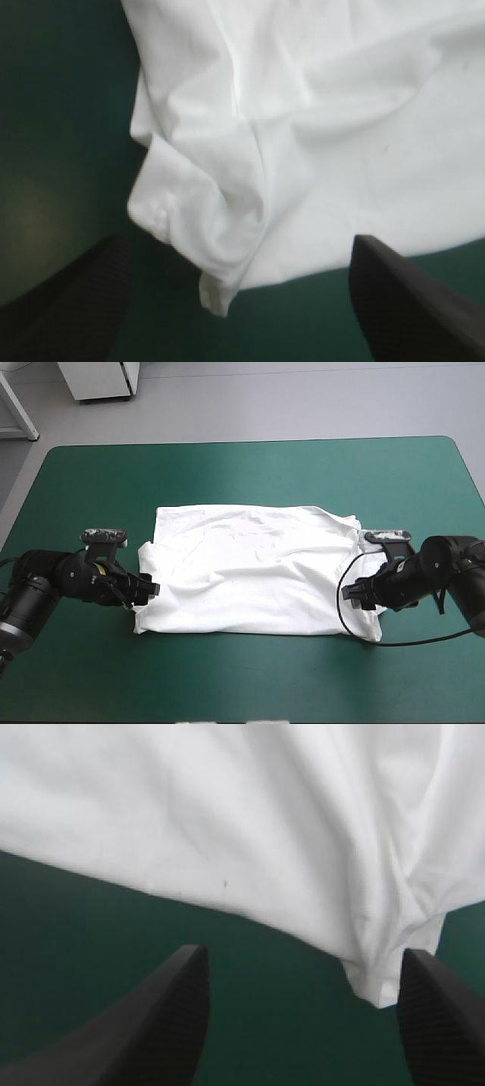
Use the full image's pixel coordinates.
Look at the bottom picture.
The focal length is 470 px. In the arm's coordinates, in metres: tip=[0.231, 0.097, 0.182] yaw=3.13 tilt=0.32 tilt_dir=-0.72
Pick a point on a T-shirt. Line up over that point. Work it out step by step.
T-shirt: at (281, 775)
Where the gripper would land: (347, 905)
Offset right in the picture ≈ -0.036 m
Offset up in the picture ≈ 0.055 m
Picture right, in the arm's axes = (cos(yaw), sin(yaw)) = (cos(3.13), sin(3.13)) = (-1.000, 0.012)
Picture up, in the arm's axes = (-sin(yaw), cos(yaw)) = (-0.012, -1.000)
Move = offset right * picture right + offset up * picture up = -0.036 * (-1.000, 0.012) + 0.055 * (-0.012, -1.000) = (0.035, -0.055) m
Goal = tip + move = (0.231, 0.097) + (0.035, -0.055) = (0.266, 0.042) m
Length of the move = sqrt(0.035^2 + (-0.055)^2) = 0.065 m
Lined up already (within 0.02 m)? 0.065 >= 0.02, so no
